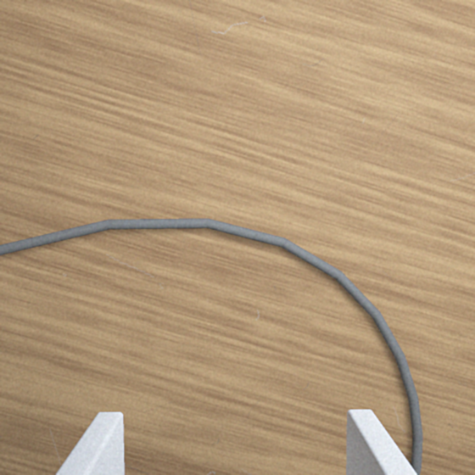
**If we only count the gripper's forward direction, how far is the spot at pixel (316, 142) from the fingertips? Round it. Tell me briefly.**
11 cm forward.

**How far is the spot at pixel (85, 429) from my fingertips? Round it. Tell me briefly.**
Around 15 cm, I'd say.

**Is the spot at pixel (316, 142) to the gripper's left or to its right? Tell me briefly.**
Right, no doubt.

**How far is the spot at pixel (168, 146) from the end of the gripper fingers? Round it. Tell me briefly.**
15 cm in a straight line.

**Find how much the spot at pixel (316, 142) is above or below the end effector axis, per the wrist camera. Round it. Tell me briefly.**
The spot at pixel (316, 142) is 11 cm up.

